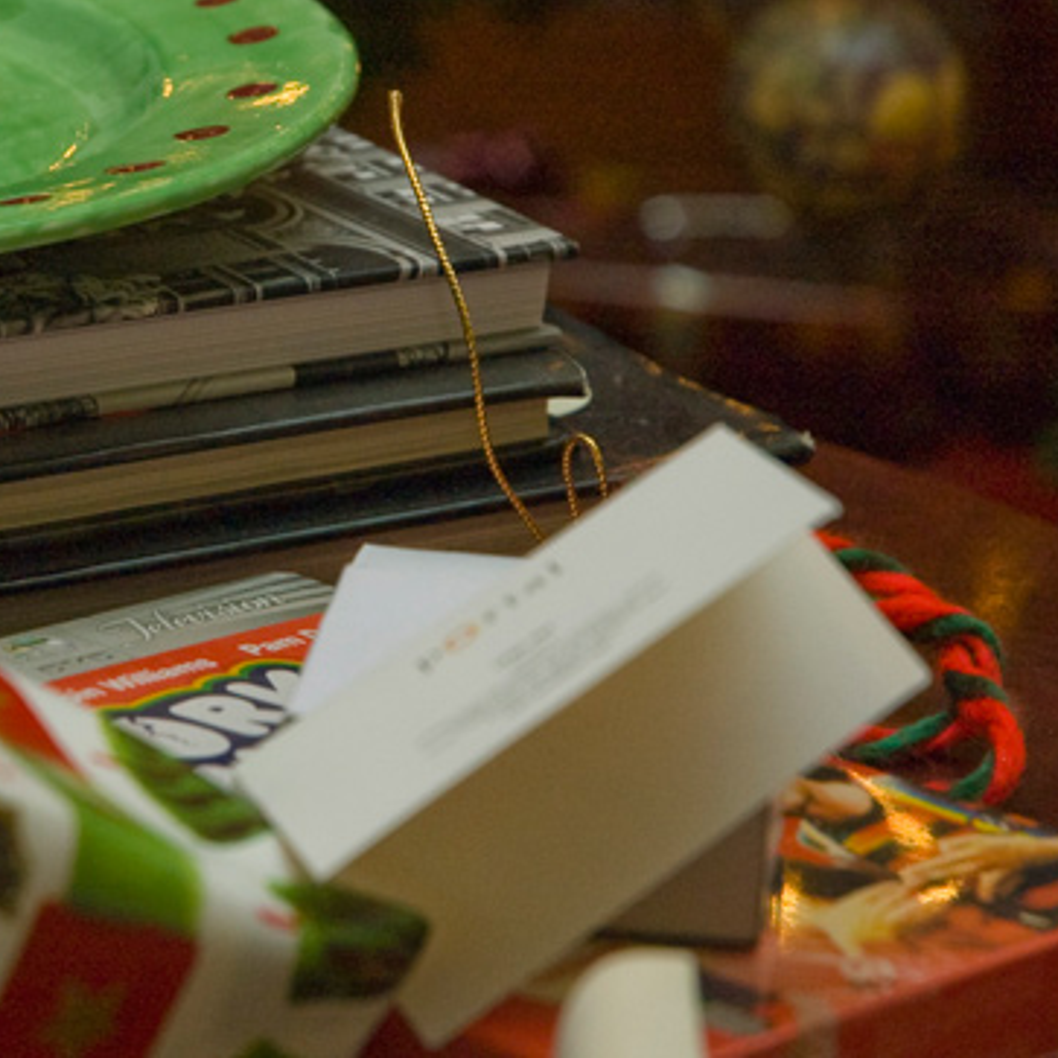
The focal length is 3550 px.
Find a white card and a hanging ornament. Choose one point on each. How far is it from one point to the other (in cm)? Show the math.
White card: at (587, 721), depth: about 47.6 cm
Hanging ornament: at (849, 74), depth: about 110.4 cm
Difference in the image plane: about 19.3 cm
Depth difference = 110.4 - 47.6 = 62.8 cm
Total distance = sqrt(difference in the image plane^2 + depth difference^2) = sqrt(19.3^2 + 62.8^2) = 65.7 cm
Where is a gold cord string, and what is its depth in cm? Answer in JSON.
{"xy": [473, 354], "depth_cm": 60.0}
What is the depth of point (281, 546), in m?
0.590
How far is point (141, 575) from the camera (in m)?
0.583
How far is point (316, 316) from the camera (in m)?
0.596
